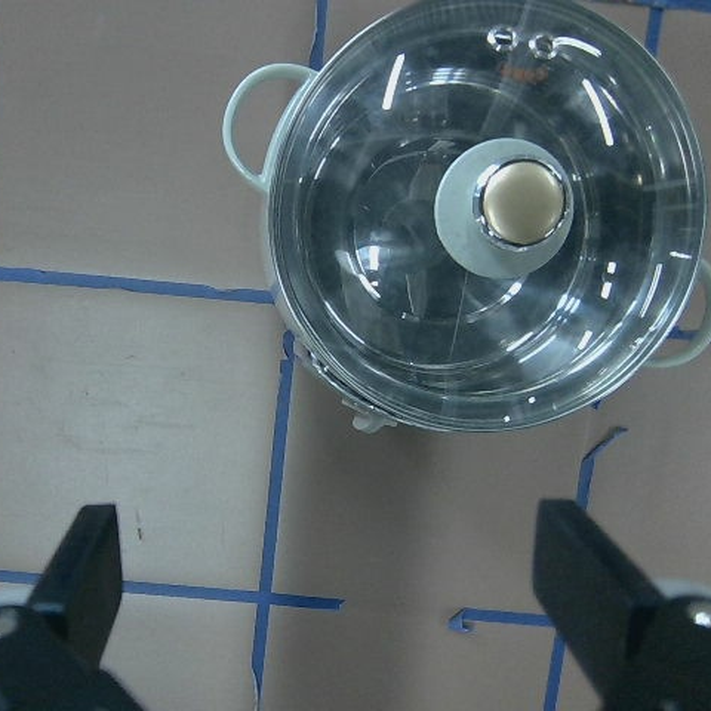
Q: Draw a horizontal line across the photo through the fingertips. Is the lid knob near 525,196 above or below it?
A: Above
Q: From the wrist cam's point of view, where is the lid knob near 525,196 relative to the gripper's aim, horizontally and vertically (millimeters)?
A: 99 mm to the right / 76 mm up
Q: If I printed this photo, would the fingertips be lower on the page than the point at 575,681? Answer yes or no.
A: No
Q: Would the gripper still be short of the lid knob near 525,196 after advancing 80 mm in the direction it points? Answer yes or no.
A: Yes
